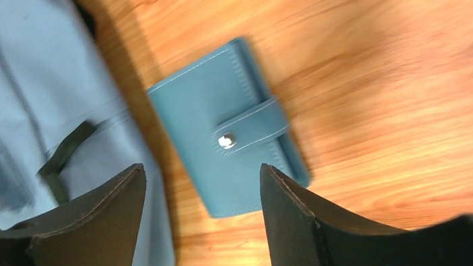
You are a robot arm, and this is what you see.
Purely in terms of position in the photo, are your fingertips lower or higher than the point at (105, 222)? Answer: higher
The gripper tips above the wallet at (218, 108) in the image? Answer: no
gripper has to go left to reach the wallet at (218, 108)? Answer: no
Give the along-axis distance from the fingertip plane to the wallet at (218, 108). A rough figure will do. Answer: 0.05 metres
